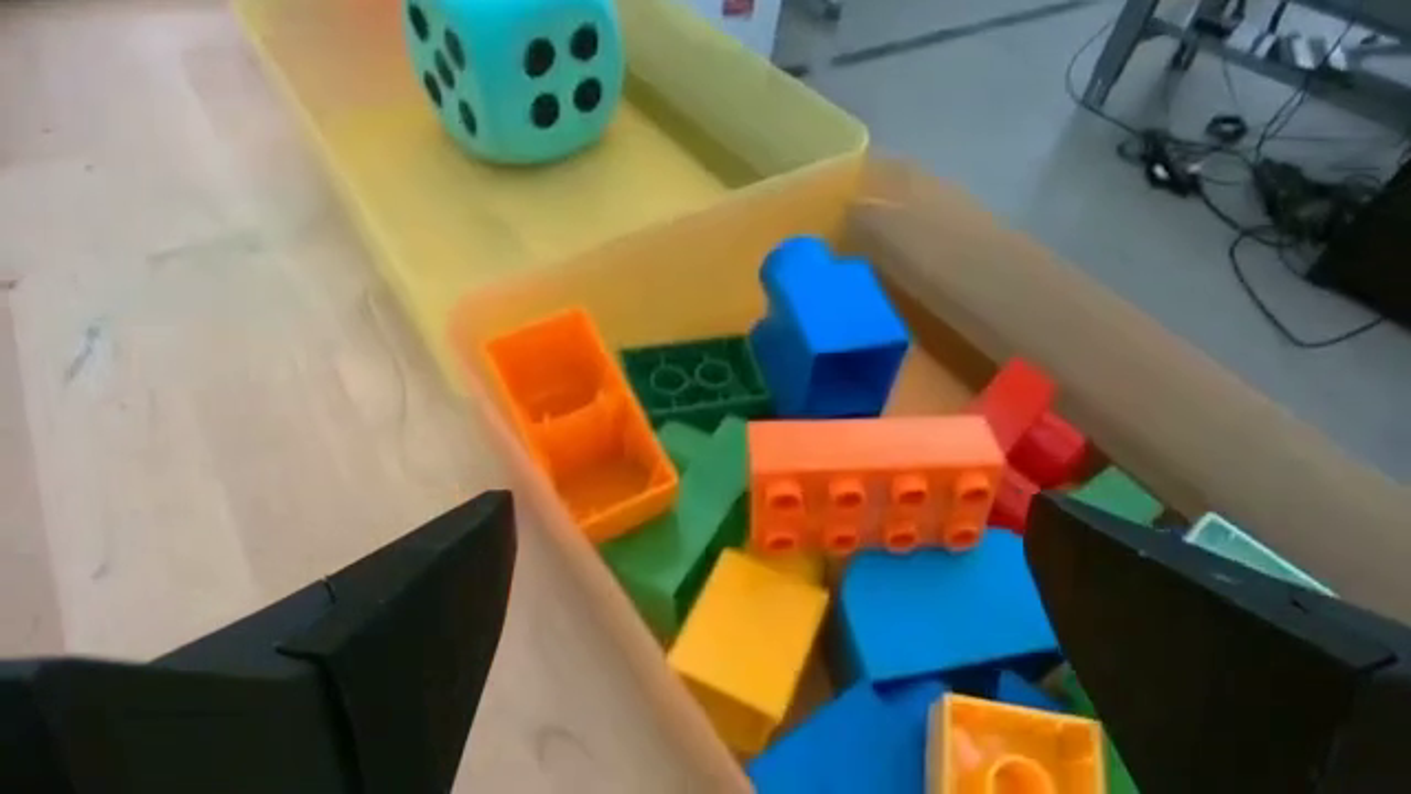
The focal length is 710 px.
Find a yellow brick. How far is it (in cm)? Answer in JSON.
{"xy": [741, 649], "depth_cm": 18.2}
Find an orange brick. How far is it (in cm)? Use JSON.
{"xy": [885, 481], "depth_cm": 18.1}
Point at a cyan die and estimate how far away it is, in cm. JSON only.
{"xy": [516, 58], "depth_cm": 31.7}
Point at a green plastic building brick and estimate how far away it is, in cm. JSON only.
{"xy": [697, 382], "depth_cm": 25.0}
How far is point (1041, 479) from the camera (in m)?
0.239
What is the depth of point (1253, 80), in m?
2.494
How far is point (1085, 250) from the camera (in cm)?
180.2
